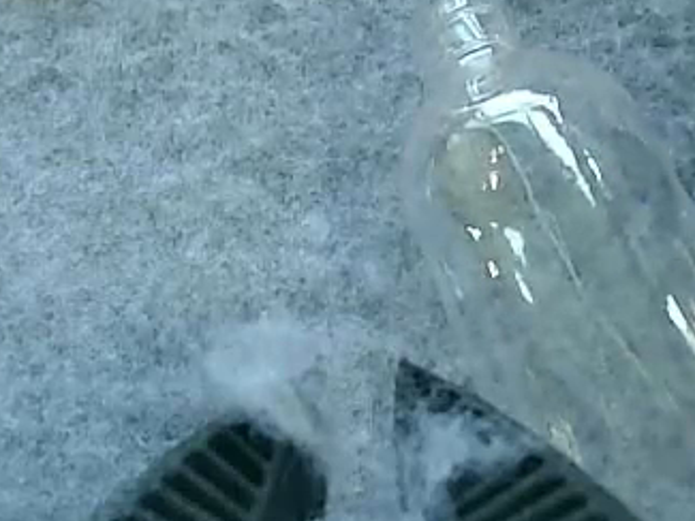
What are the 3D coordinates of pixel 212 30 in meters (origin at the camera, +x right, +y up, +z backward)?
(-0.028, 0.048, -0.202)

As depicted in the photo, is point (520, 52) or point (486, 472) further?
point (520, 52)

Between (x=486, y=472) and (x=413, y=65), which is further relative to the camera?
(x=413, y=65)

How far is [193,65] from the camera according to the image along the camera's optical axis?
199 mm

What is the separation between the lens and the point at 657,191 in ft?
0.572

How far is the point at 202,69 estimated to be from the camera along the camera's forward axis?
19.8cm

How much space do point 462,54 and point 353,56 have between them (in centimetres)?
2.2

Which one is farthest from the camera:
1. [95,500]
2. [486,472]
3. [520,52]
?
[520,52]

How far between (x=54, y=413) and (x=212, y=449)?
0.255 ft

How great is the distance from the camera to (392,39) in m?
0.195

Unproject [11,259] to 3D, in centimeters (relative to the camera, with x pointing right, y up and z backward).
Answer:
(-6.4, 0.0, -18.8)

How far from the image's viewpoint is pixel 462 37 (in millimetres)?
193

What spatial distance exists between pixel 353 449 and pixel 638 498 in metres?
0.047

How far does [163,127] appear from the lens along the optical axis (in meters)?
0.194

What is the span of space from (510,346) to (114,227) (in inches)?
3.11

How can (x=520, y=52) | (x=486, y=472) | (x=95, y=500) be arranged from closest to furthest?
(x=486, y=472) < (x=95, y=500) < (x=520, y=52)

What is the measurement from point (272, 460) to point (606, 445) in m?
0.074

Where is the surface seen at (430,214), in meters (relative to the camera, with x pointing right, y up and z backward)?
(0.016, 0.009, -0.179)

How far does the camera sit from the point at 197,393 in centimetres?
17.3

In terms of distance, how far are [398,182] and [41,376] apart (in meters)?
0.075

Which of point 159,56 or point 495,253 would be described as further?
point 159,56

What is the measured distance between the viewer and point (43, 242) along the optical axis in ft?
0.618

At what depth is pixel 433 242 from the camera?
177mm
